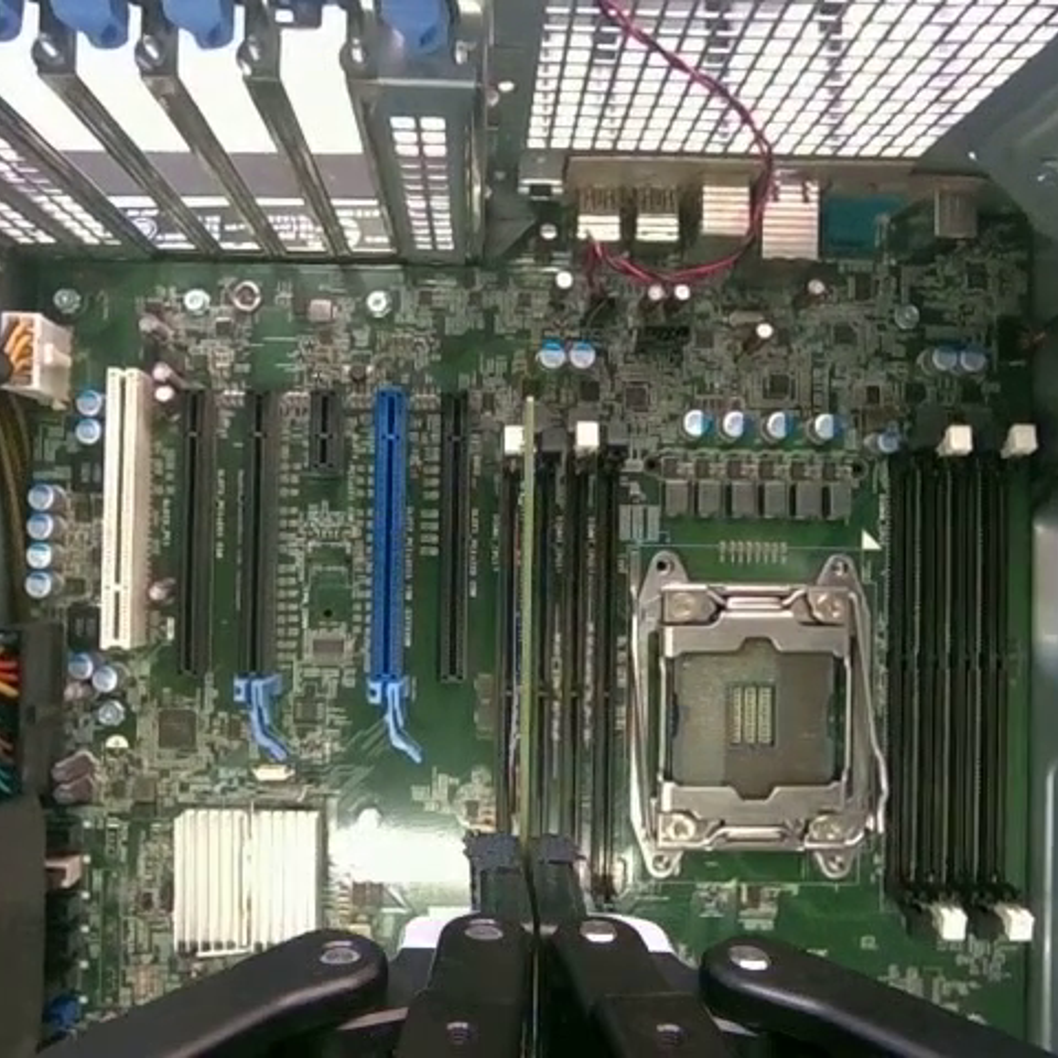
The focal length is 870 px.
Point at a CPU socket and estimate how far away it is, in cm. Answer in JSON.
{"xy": [752, 732], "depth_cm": 27.4}
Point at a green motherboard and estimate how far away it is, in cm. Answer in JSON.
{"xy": [576, 463], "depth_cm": 27.0}
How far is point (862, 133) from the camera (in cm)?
23.0
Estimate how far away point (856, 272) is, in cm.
28.1
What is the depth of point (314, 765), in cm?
27.5
